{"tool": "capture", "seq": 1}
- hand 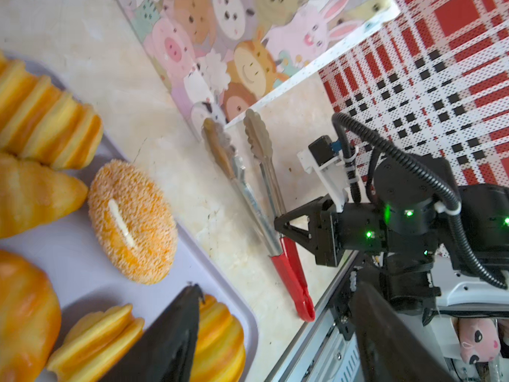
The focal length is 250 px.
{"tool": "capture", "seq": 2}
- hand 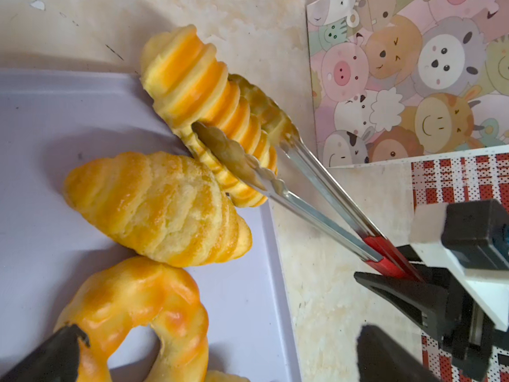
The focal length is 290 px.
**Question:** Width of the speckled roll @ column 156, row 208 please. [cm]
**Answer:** 6.2

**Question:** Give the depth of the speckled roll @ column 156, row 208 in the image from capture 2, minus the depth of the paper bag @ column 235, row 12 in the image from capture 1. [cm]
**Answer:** -9.7

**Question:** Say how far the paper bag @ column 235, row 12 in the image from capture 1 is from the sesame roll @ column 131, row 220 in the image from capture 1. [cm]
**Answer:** 21.3

